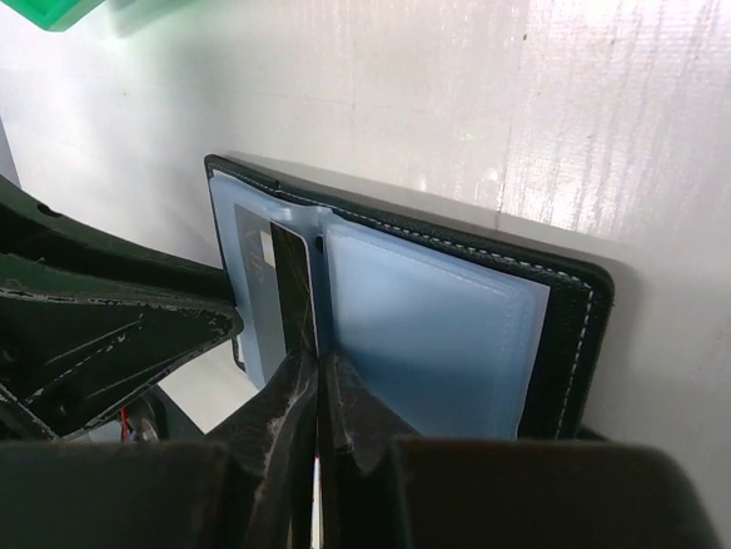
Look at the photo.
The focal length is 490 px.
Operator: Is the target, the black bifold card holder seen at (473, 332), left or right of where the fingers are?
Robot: right
